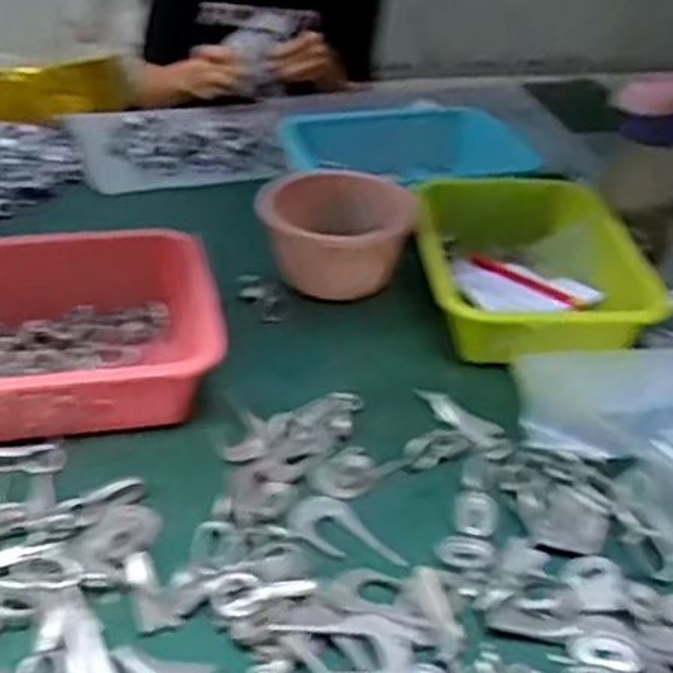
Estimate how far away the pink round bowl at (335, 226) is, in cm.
88.1
